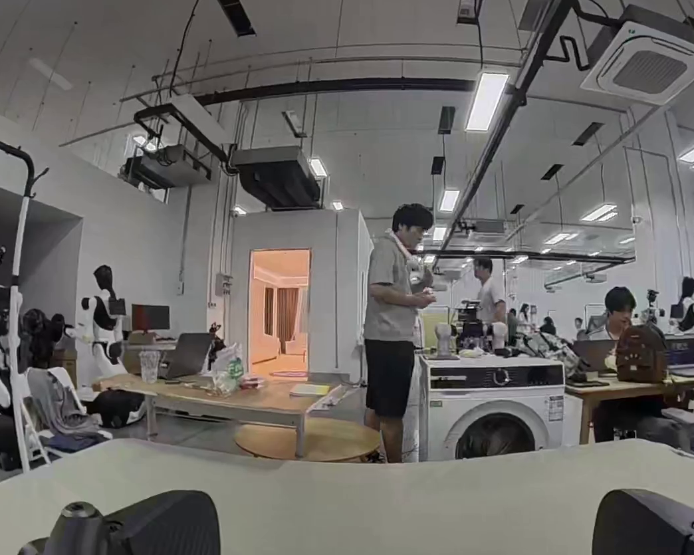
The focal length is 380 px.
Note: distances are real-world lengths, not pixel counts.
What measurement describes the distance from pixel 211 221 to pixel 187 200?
0.625m

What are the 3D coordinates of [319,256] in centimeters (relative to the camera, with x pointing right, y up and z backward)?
(-48.3, 36.1, -659.3)

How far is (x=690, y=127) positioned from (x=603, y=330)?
682.6cm

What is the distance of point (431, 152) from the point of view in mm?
8205

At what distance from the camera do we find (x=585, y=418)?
131.8 cm

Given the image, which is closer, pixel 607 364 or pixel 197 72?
pixel 607 364

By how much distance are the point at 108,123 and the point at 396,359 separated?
6.228 m

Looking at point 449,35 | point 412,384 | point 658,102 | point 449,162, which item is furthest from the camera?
point 449,162

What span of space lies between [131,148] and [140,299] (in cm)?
242.0

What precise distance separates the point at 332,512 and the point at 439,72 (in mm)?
6065

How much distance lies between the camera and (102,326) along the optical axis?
3.243 m

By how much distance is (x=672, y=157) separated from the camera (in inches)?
199.33

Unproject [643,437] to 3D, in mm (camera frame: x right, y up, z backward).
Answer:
(1357, -722, -1267)

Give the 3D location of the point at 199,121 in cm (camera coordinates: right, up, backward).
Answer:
(-182.0, 188.7, -419.3)

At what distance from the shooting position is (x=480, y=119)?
4.028m

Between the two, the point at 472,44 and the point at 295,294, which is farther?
the point at 295,294

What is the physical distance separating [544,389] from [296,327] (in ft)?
18.242

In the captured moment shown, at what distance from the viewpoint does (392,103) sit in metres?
6.753

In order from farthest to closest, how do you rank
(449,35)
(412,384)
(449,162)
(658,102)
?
(449,162) → (449,35) → (658,102) → (412,384)

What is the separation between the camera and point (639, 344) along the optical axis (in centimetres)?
129.4

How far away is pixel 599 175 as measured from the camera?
22.189 feet

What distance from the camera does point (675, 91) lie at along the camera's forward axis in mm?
2417

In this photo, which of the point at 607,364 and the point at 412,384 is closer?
the point at 607,364
